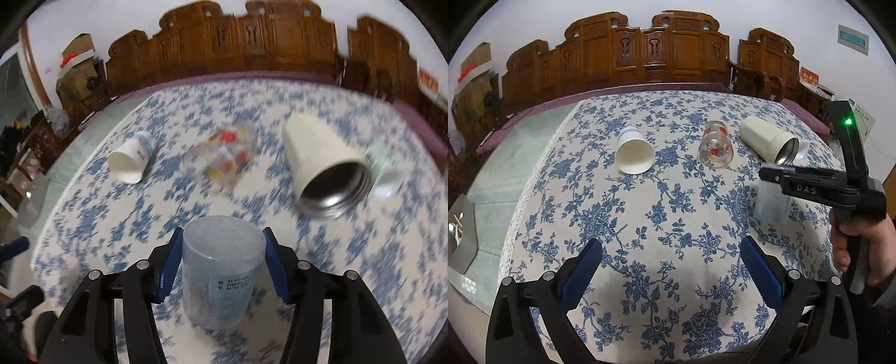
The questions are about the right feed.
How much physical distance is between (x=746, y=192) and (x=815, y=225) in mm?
167

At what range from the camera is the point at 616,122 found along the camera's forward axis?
44.4cm

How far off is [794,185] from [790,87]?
1767mm

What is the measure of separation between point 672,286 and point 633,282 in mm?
48

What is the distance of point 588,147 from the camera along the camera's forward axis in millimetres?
365

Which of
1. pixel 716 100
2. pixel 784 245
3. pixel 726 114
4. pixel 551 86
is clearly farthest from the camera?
pixel 551 86

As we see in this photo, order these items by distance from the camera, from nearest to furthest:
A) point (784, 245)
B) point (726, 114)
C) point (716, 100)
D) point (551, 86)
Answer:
point (784, 245), point (726, 114), point (716, 100), point (551, 86)

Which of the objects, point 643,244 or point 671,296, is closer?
point 671,296

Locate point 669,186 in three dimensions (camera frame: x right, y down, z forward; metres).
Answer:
(-0.003, -0.006, 0.294)

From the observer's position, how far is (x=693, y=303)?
175mm

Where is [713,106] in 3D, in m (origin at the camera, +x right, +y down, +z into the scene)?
(0.145, -0.295, 0.545)

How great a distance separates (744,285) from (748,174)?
219mm

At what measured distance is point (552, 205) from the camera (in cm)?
25.5

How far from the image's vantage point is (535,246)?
202 millimetres

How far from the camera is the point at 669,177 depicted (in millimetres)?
307

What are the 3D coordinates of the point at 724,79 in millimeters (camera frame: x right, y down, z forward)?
(434, -909, 1150)

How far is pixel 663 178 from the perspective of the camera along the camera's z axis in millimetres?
305

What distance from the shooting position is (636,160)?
0.972 ft

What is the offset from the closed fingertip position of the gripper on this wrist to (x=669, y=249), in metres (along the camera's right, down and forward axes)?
(-0.003, 0.044, 0.090)

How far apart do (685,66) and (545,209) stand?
1331 mm

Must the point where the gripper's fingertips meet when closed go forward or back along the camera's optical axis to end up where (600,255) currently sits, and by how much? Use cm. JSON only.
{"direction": "back", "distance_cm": 2.3}

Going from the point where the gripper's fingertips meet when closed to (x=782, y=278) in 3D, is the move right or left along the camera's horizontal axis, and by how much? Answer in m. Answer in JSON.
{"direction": "right", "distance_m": 0.056}

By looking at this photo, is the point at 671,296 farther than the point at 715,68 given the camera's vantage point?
No

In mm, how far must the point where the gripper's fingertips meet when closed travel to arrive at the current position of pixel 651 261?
101

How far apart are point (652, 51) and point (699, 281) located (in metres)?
1.416

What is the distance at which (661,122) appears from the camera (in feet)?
1.450

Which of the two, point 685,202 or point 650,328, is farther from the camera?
point 685,202
